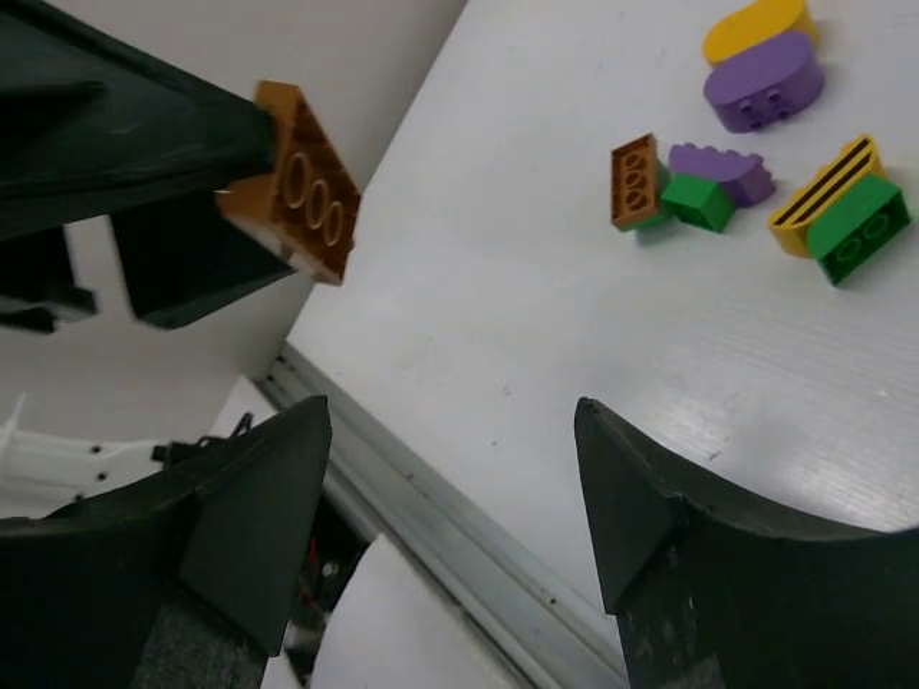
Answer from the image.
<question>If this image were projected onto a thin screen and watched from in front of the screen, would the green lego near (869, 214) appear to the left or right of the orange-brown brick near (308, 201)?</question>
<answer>right</answer>
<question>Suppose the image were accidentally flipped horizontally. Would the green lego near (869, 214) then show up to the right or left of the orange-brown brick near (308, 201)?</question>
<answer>left</answer>
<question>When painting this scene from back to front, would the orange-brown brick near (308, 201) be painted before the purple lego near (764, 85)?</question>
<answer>no</answer>
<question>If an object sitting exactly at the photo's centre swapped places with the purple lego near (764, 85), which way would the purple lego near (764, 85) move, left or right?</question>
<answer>left</answer>
